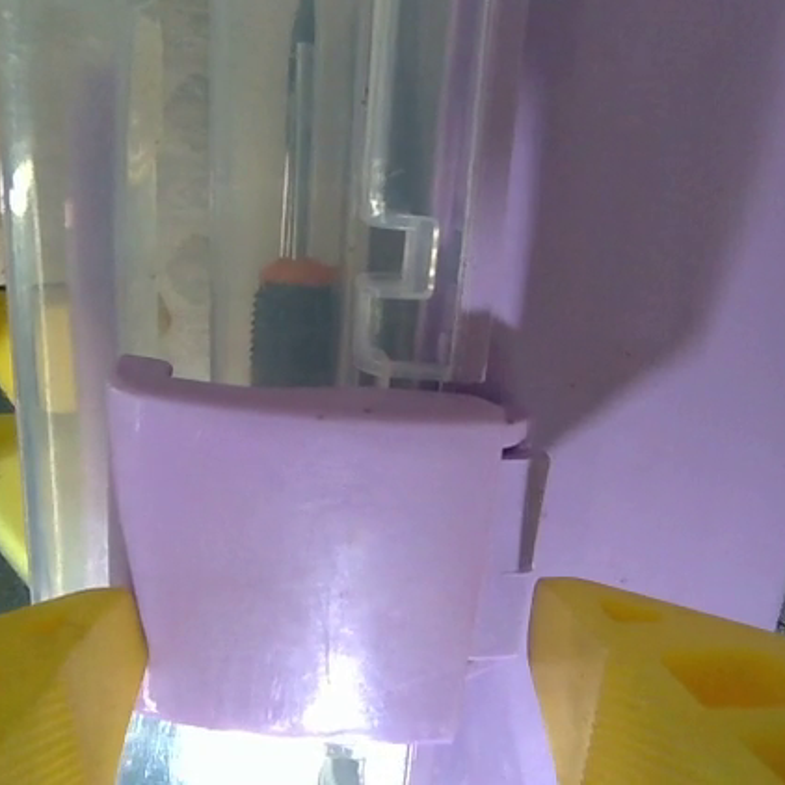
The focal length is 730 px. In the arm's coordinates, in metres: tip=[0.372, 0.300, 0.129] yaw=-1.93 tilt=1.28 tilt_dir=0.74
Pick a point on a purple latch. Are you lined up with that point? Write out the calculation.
Purple latch: pixel (309, 544)
Going straight down, the gripper lands at: (332, 614)
Error right in the image ≈ 0.009 m (measured parallel to the ground, though from here the point appears left of the landing spot)
Error up in the image ≈ 0.012 m
Image right, in the arm's axes = (cos(yaw), sin(yaw)) = (cos(-1.93), sin(-1.93)) = (-0.352, -0.936)
Image up, in the arm's axes = (-sin(yaw), cos(yaw)) = (0.936, -0.352)
Move = error right * image right + error up * image up = 0.009 * (-0.352, -0.936) + 0.012 * (0.936, -0.352) = (0.008, -0.013) m
New position = tip + move = (0.372, 0.300) + (0.008, -0.013) = (0.380, 0.287) m
Distance to move = sqrt(0.008^2 + (-0.013)^2) = 0.015 m
Lined up (within 0.02 m)? 0.015 < 0.02, so yes
